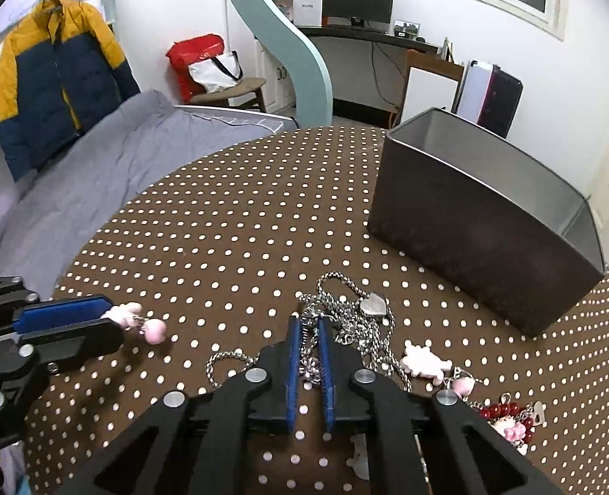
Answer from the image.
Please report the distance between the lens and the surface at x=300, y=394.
The distance from the camera to the surface at x=300, y=394 is 101 millimetres.
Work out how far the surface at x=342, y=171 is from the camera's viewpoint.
Along the camera's viewing axis, the surface at x=342, y=171 is 208 millimetres out.
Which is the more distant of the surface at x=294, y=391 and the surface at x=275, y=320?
When the surface at x=294, y=391 and the surface at x=275, y=320 are compared by camera distance, the farther is the surface at x=275, y=320.
